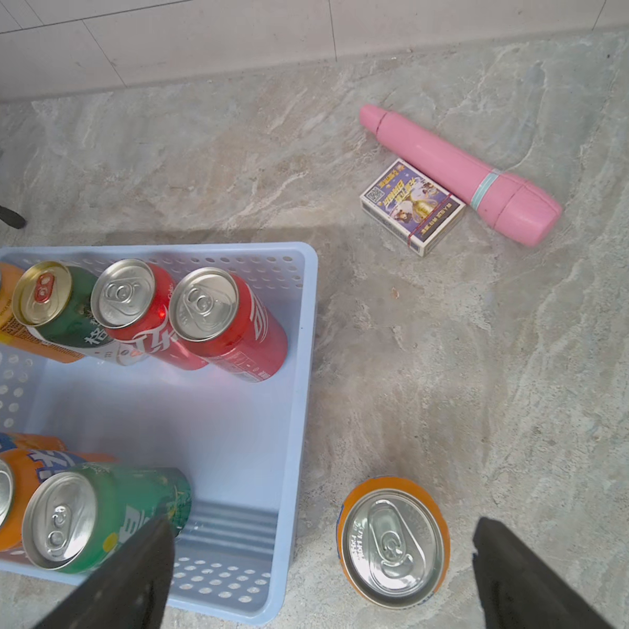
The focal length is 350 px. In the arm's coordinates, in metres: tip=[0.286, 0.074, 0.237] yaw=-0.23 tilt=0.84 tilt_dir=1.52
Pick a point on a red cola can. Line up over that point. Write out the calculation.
Red cola can: at (129, 300)
Where the gripper would land: (363, 503)
Error right in the image ≈ -0.174 m
Error up in the image ≈ 0.131 m
Image right, in the arm's axes = (cos(yaw), sin(yaw)) = (cos(-0.23), sin(-0.23)) = (0.974, -0.228)
Image up, in the arm's axes = (-sin(yaw), cos(yaw)) = (0.228, 0.974)
Move = error right × image right + error up × image up = -0.174 × (0.974, -0.228) + 0.131 × (0.228, 0.974) = (-0.140, 0.167) m
Target = tip + move = (0.286, 0.074) + (-0.140, 0.167) = (0.146, 0.241) m
Distance to move = √((-0.140)² + 0.167²) = 0.218 m
Lined up before the move (within 0.02 m)? 0.218 ≥ 0.02, so no
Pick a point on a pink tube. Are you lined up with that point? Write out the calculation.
Pink tube: at (513, 206)
Where the gripper would land: (363, 503)
Error right in the image ≈ 0.135 m
Error up in the image ≈ 0.225 m
Image right, in the arm's axes = (cos(yaw), sin(yaw)) = (cos(-0.23), sin(-0.23)) = (0.974, -0.228)
Image up, in the arm's axes = (-sin(yaw), cos(yaw)) = (0.228, 0.974)
Move = error right × image right + error up × image up = 0.135 × (0.974, -0.228) + 0.225 × (0.228, 0.974) = (0.183, 0.188) m
Target = tip + move = (0.286, 0.074) + (0.183, 0.188) = (0.469, 0.262) m
Distance to move = √(0.183² + 0.188²) = 0.262 m
Lined up (within 0.02 m)? 0.262 ≥ 0.02, so no
